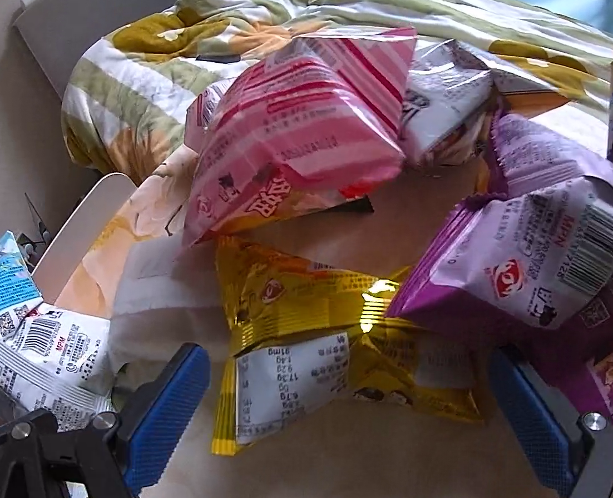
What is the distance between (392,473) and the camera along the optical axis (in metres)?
0.117

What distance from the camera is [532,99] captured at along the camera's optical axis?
0.135m

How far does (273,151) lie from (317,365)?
73 millimetres

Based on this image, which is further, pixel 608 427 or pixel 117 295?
pixel 117 295

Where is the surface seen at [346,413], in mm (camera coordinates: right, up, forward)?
(16, -72, 136)

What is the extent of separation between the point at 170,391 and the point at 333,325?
5.4 centimetres

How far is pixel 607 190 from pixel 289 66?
4.67 inches

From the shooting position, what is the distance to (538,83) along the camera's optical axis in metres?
0.130

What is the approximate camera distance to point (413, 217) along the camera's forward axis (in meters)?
0.182

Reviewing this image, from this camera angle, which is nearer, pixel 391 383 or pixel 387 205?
pixel 391 383

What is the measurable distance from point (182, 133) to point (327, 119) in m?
0.612

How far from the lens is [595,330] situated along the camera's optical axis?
0.077 m

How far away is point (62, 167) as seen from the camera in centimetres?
91.1

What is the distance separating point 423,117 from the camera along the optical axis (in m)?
0.141

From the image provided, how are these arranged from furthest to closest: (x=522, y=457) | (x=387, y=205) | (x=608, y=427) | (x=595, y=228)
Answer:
(x=387, y=205)
(x=522, y=457)
(x=595, y=228)
(x=608, y=427)

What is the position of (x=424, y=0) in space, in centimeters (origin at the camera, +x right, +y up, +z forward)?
(28.4, 65.3, 67.6)

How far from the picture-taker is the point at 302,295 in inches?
4.47

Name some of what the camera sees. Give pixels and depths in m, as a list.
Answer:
- white-purple bag (446, 106): 0.138 m
- gold snack bag (324, 340): 0.103 m
- purple bag (540, 262): 0.080 m
- pink bag (301, 140): 0.108 m
